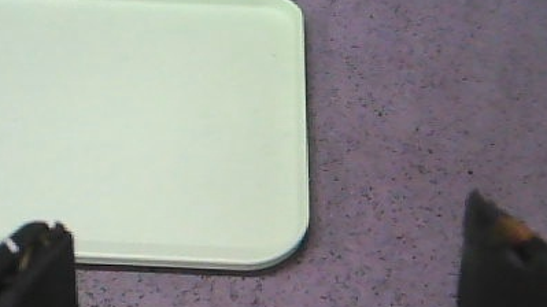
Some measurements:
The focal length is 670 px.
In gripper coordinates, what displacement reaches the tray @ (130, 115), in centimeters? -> It's 8.3 cm to the left, 10.6 cm down and 30.7 cm forward in the gripper's frame.
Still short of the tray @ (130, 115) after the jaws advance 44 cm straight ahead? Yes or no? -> No.
